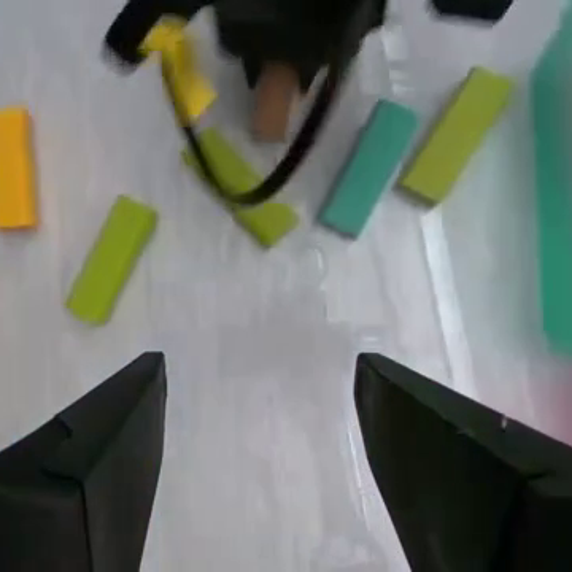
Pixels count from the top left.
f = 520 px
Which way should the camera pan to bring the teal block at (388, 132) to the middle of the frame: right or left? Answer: right
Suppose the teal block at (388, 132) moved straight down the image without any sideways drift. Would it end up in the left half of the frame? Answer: no
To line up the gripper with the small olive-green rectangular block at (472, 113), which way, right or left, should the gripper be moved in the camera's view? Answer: right
